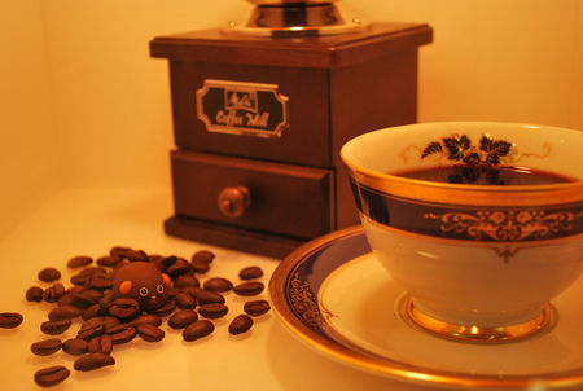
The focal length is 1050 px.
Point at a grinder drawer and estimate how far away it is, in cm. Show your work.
Pixel: (253, 194)
Edges: (172, 179), (333, 207)
Size in the image = √((333 - 172)² + (207 - 179)²) = 163 px
True size ≈ 7.4 cm
Distance = focal length × true size / size in the image = 1050 × 7.4 / 163 = 47.7 cm
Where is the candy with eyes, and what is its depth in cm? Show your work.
Pixel: (141, 285)
Edges: (115, 275), (167, 294)
Size in the image = √((167 - 115)² + (294 - 275)²) = 55 px
True size ≈ 2.2 cm
Distance = focal length × true size / size in the image = 1050 × 2.2 / 55 = 42.0 cm
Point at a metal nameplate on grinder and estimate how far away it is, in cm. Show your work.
Pixel: (242, 108)
Edges: (197, 101), (286, 115)
Size in the image = √((286 - 197)² + (115 - 101)²) = 90 px
True size ≈ 4.1 cm
Distance = focal length × true size / size in the image = 1050 × 4.1 / 90 = 47.8 cm
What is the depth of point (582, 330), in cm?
36.4
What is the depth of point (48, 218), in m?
0.552
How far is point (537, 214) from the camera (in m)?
0.331
